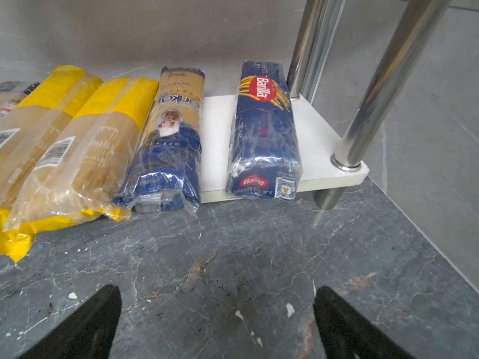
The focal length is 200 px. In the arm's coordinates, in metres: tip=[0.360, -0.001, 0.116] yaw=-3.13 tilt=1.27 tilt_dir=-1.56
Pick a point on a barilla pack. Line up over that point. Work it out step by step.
Barilla pack: at (264, 130)
Spot straight below the gripper: (216, 342)
Error right in the picture ≈ 0.044 m
Error up in the picture ≈ 0.126 m
Picture right, in the arm's axes = (cos(yaw), sin(yaw)) = (cos(-3.13), sin(-3.13)) = (-1.000, -0.012)
Picture up, in the arm's axes = (-sin(yaw), cos(yaw)) = (0.012, -1.000)
Move = error right × picture right + error up × picture up = 0.044 × (-1.000, -0.012) + 0.126 × (0.012, -1.000) = (-0.042, -0.127) m
New position = tip + move = (0.360, -0.001) + (-0.042, -0.127) = (0.318, -0.128) m
Length of the move = √((-0.042)² + (-0.127)²) = 0.134 m
Already lined up (within 0.02 m)? 0.134 ≥ 0.02, so no
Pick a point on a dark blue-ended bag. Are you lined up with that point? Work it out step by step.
Dark blue-ended bag: at (172, 140)
Spot straight below the gripper: (216, 342)
Error right in the picture ≈ -0.041 m
Error up in the picture ≈ 0.127 m
Picture right, in the arm's axes = (cos(yaw), sin(yaw)) = (cos(-3.13), sin(-3.13)) = (-1.000, -0.012)
Picture up, in the arm's axes = (-sin(yaw), cos(yaw)) = (0.012, -1.000)
Move = error right × picture right + error up × picture up = -0.041 × (-1.000, -0.012) + 0.127 × (0.012, -1.000) = (0.043, -0.127) m
New position = tip + move = (0.360, -0.001) + (0.043, -0.127) = (0.403, -0.128) m
Length of the move = √(0.043² + (-0.127)²) = 0.134 m
Lined up (within 0.02 m)? 0.134 ≥ 0.02, so no
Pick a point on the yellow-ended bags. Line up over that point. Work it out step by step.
Yellow-ended bags: at (82, 140)
Spot straight below the gripper: (216, 342)
Error right in the picture ≈ -0.121 m
Error up in the picture ≈ 0.122 m
Picture right, in the arm's axes = (cos(yaw), sin(yaw)) = (cos(-3.13), sin(-3.13)) = (-1.000, -0.012)
Picture up, in the arm's axes = (-sin(yaw), cos(yaw)) = (0.012, -1.000)
Move = error right × picture right + error up × picture up = -0.121 × (-1.000, -0.012) + 0.122 × (0.012, -1.000) = (0.122, -0.121) m
New position = tip + move = (0.360, -0.001) + (0.122, -0.121) = (0.482, -0.122) m
Length of the move = √(0.122² + (-0.121)²) = 0.172 m
Already lined up (within 0.02 m)? 0.172 ≥ 0.02, so no
